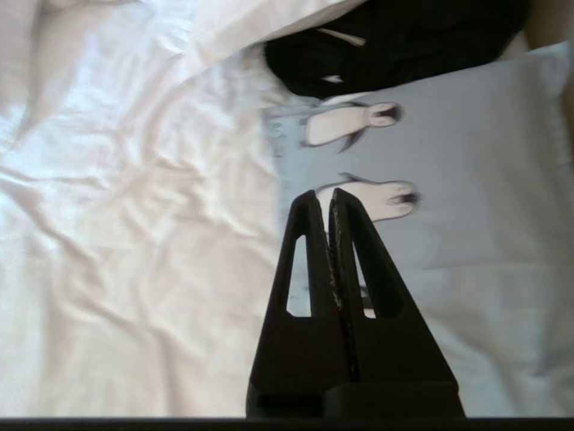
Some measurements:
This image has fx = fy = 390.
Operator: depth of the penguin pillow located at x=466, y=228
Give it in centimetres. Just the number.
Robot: 34.1
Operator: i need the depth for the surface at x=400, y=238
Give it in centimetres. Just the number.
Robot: 35.9
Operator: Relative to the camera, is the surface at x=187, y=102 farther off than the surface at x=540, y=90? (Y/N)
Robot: Y
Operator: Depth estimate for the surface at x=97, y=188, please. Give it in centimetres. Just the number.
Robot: 65.5
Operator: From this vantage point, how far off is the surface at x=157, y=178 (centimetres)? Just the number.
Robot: 64.0
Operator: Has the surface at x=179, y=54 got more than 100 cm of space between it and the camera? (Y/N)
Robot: N
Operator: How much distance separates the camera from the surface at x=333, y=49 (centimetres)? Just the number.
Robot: 61.4
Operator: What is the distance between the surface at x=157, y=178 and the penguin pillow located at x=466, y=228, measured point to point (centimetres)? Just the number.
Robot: 48.5
